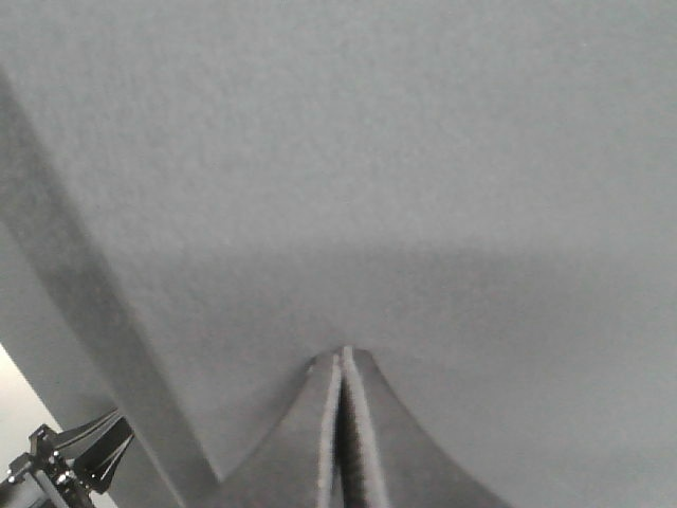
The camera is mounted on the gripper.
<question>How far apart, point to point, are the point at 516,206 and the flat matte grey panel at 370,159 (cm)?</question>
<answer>3.9 centimetres</answer>
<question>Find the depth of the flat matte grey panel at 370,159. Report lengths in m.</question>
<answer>0.104 metres</answer>
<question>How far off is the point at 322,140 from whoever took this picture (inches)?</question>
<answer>3.9 inches</answer>
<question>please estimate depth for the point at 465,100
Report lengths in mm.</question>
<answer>107 millimetres</answer>
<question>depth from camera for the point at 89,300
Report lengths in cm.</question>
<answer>9.7 centimetres</answer>
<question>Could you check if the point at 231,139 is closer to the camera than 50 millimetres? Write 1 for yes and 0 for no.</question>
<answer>0</answer>
